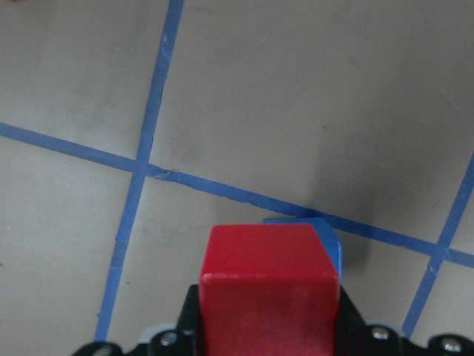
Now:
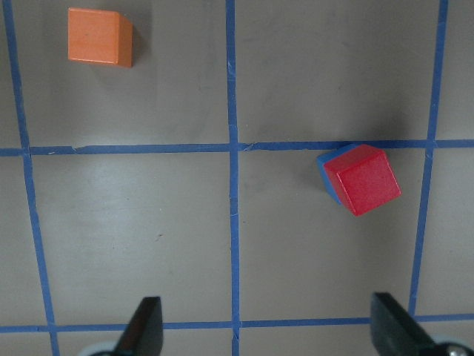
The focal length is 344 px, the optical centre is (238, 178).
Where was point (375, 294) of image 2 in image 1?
on the gripper
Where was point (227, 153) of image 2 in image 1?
[129, 173]
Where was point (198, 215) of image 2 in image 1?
[63, 253]
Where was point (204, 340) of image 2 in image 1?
out of view
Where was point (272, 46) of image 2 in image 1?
[238, 31]
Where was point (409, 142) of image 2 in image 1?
[409, 239]
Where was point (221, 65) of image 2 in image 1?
[152, 37]
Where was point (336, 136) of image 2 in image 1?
[300, 199]
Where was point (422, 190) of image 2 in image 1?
[407, 317]
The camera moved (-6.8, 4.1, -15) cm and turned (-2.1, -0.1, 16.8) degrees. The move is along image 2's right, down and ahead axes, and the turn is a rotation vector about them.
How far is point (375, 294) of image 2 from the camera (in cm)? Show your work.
Match in image 1: it moves with the camera, so can't triangulate
Depth ≈ 14.2 cm
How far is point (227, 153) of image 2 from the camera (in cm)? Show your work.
Match in image 1: (129, 173)
Lens distortion: small
With the camera's turn undone = (129, 173) rotated by (2.1, 0.1, -16.8) degrees = (131, 192)
Disparity in x = 131 − 227 = -96 px
Pixels from centre = 131 − 238 = -107 px
Depth = (focal length × move right − pixels from centre × move ahead) / disparity = (344 × (-6.8) − (-107) × (-15)) / (-96) = (-2339.2 − 1605) / (-96) = -3944.2 / (-96) = 41.1 cm
